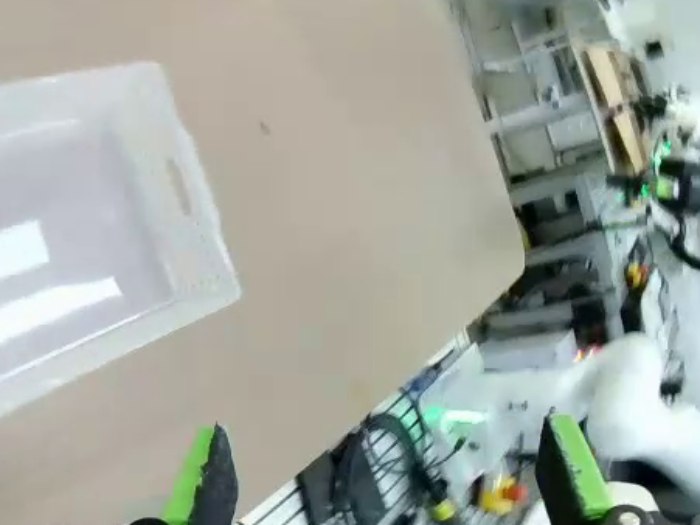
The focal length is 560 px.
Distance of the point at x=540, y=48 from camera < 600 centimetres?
Yes.

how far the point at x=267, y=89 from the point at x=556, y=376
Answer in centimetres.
66.9 centimetres.

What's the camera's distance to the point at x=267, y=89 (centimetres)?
62.9 centimetres.

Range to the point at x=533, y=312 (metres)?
2.503 metres.

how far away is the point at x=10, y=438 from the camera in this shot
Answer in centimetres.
35.7 centimetres.

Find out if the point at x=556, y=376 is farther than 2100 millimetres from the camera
No.

